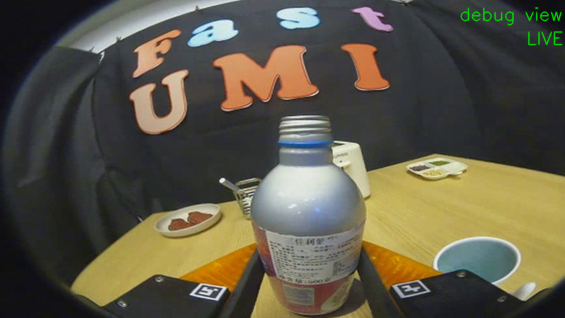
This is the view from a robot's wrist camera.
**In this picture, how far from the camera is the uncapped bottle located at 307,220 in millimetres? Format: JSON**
{"value_mm": 91}

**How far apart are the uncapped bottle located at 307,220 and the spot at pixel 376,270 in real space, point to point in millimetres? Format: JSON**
{"value_mm": 50}

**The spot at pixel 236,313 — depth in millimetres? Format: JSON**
{"value_mm": 67}

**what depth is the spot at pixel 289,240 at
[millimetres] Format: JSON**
{"value_mm": 94}

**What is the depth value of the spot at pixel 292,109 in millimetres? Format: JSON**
{"value_mm": 685}

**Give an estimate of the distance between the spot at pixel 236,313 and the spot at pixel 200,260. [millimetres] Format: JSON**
{"value_mm": 327}

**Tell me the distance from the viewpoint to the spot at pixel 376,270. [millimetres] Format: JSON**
{"value_mm": 88}

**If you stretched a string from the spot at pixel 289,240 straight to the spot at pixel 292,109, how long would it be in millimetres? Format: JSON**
{"value_mm": 635}

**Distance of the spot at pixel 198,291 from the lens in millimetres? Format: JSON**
{"value_mm": 69}

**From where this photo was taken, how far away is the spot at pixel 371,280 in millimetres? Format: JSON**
{"value_mm": 84}

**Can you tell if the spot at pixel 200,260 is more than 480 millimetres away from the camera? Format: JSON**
{"value": false}

